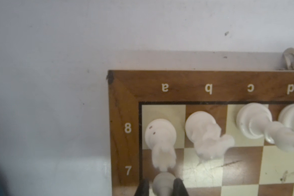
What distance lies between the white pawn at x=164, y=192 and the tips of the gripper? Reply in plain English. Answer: Approximately 0.4 cm.
